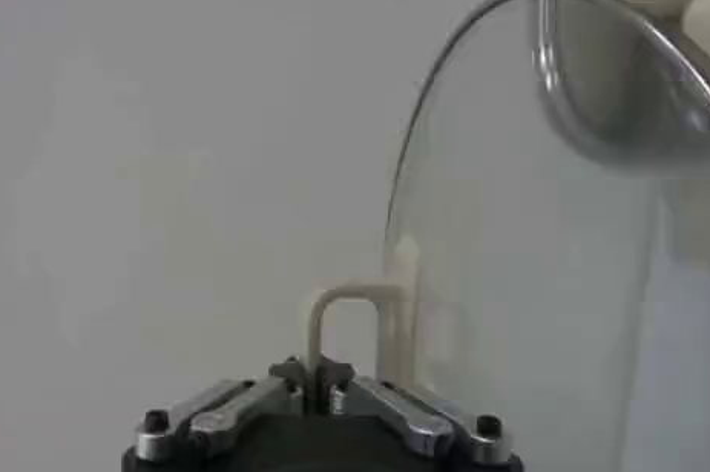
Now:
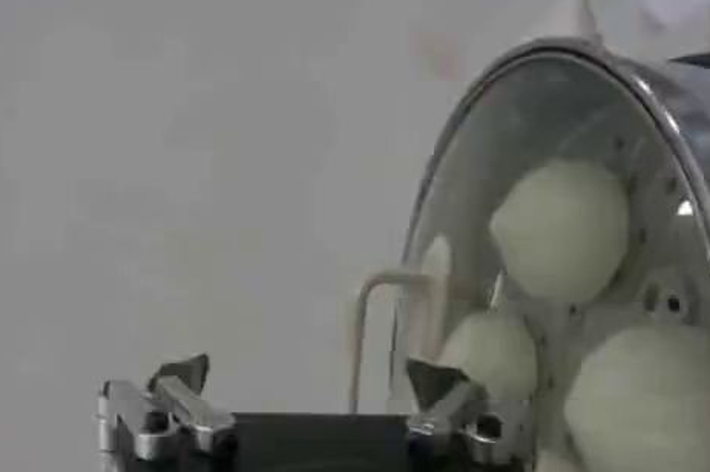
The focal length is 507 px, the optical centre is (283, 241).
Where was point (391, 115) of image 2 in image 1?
out of view
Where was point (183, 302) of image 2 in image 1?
[262, 43]
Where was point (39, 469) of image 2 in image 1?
[124, 229]
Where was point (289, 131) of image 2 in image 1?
out of view
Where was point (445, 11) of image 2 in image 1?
out of view
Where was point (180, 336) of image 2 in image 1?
[261, 81]
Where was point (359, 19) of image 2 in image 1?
out of view
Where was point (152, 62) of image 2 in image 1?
out of view
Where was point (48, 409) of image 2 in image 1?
[128, 167]
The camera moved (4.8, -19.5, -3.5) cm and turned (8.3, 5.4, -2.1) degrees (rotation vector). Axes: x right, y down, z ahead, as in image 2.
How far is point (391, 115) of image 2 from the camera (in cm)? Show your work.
Match in image 1: out of view, so can't triangulate
Estimated depth: about 57.5 cm
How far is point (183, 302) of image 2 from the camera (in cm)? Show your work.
Match in image 1: (262, 43)
Lens distortion: small
Corrected for the turn = (262, 43) rotated by (-8.3, -5.4, 2.1) degrees = (221, 121)
Shift in y = 121 - 302 = -181 px
Pixels from centre = 121 - 241 = -120 px
Depth = (focal length * move down - pixels from centre * move ahead) / shift = (507 * (-19.5) - (-120) * (-3.5)) / (-181) = (-9886.5 - 420) / (-181) = -10306.5 / (-181) = 56.9 cm
